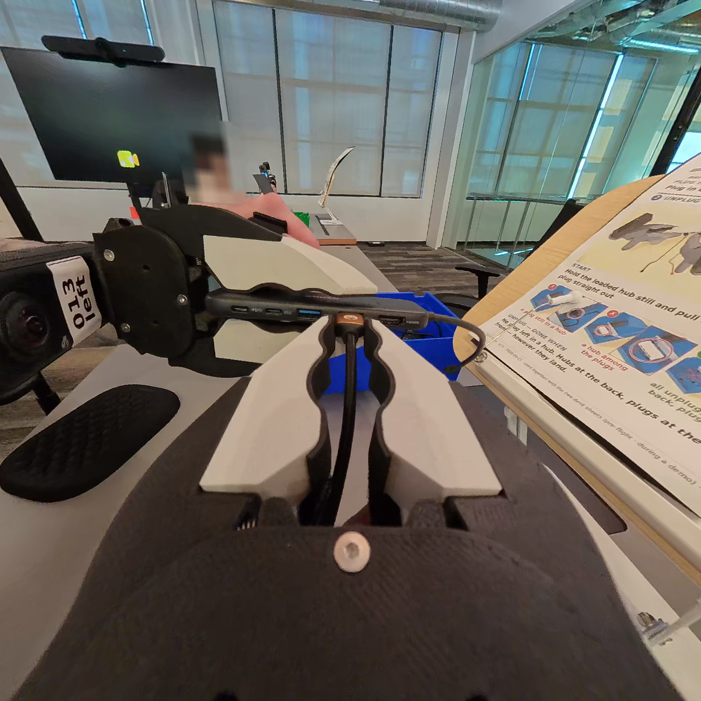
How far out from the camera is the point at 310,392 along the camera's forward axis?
9.0 centimetres

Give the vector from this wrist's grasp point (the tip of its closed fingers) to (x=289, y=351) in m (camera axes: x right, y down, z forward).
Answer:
(-0.022, 0.015, -0.046)

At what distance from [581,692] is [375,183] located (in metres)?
5.52

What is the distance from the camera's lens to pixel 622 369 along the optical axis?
0.19 meters

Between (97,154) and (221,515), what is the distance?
4.21 metres

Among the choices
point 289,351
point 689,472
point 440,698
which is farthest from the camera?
point 689,472

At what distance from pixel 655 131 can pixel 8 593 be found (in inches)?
292.42

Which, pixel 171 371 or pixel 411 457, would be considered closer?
pixel 411 457

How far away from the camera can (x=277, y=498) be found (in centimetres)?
6.1

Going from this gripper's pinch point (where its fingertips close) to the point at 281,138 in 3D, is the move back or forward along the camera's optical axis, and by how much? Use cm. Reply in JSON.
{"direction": "forward", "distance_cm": 413.0}

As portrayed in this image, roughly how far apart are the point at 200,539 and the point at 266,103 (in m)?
5.40

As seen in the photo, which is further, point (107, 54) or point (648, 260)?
point (107, 54)

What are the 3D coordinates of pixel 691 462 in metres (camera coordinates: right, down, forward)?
(0.167, 0.055, 0.144)

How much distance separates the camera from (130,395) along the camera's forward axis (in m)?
0.44

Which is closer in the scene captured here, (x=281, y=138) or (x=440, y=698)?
(x=440, y=698)

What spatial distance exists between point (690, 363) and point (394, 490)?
0.717 feet

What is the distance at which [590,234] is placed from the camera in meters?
0.27

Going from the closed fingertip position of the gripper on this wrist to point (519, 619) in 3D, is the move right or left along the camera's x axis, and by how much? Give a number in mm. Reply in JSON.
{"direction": "right", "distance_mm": 24}

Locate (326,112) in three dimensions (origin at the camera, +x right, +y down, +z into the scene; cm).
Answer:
(-33.9, -342.6, 422.9)

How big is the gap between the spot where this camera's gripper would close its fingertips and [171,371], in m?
0.49

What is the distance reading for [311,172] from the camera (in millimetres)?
4572

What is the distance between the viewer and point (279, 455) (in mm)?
70

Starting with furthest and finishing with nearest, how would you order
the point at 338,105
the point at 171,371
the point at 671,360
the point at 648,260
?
1. the point at 338,105
2. the point at 171,371
3. the point at 648,260
4. the point at 671,360

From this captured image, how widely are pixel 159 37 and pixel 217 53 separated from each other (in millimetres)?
641

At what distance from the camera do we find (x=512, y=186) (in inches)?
192.59

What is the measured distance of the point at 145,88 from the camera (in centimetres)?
269.7

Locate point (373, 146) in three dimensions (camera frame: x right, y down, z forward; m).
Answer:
(0.352, -3.141, 4.539)
